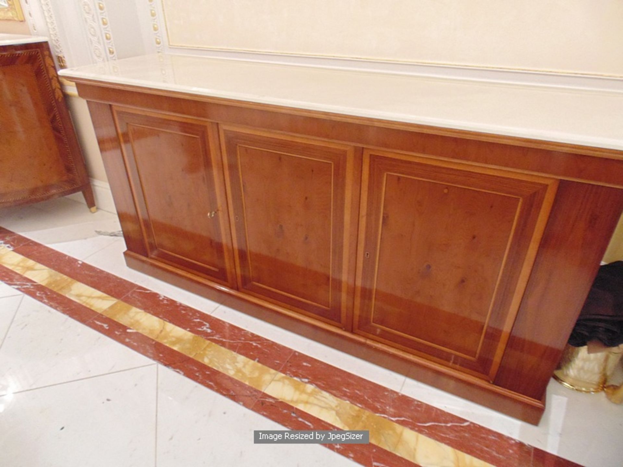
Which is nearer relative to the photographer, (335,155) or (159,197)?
(335,155)

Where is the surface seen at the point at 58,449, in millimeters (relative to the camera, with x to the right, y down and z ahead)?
(-795, 679, 1351)

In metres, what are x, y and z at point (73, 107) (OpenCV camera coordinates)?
(-1.36, -0.72, 2.46)

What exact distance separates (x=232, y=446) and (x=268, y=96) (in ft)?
3.57

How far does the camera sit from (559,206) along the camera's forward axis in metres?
1.06

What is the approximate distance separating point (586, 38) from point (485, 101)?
380mm

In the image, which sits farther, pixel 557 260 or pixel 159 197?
pixel 159 197

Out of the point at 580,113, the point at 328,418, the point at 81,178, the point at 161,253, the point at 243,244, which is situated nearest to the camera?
the point at 580,113

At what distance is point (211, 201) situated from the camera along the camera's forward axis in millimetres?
1667

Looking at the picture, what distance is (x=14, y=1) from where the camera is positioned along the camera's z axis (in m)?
2.33

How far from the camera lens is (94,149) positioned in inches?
101

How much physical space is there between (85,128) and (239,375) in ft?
5.84

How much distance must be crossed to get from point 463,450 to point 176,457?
89 centimetres

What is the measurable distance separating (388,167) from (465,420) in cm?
88

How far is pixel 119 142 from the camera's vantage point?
69.8 inches

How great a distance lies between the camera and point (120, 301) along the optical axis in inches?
77.0

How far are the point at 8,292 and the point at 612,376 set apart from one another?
2561 millimetres

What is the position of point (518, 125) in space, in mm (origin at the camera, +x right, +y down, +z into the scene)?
(485, -254, 1011)

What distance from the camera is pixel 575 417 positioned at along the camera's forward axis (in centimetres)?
142

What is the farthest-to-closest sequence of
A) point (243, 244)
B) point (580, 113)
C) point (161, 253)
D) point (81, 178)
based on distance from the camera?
1. point (81, 178)
2. point (161, 253)
3. point (243, 244)
4. point (580, 113)

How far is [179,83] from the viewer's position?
4.79ft

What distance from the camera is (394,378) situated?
157 cm

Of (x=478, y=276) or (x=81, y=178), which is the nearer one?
(x=478, y=276)
